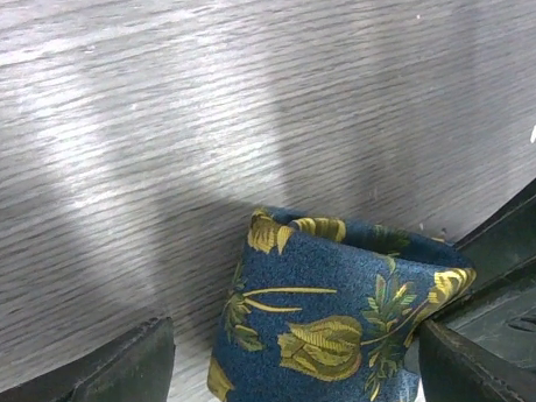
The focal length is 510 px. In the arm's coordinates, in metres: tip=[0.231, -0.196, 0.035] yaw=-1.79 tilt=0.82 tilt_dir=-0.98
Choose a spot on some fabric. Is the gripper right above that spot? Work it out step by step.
Fabric: at (341, 282)
Going straight down, the gripper lands at: (294, 329)
Error right in the image ≈ -0.002 m
Error up in the image ≈ 0.021 m
Image right, in the arm's axes = (cos(yaw), sin(yaw)) = (cos(-1.79), sin(-1.79)) = (-0.217, -0.976)
Image up, in the arm's axes = (-sin(yaw), cos(yaw)) = (0.976, -0.217)
Move = error right × image right + error up × image up = -0.002 × (-0.217, -0.976) + 0.021 × (0.976, -0.217) = (0.021, -0.003) m
New position = tip + move = (0.231, -0.196) + (0.021, -0.003) = (0.252, -0.199) m
Distance to move = √(0.021² + (-0.003)²) = 0.021 m
Lined up (within 0.02 m)? 0.021 ≥ 0.02, so no
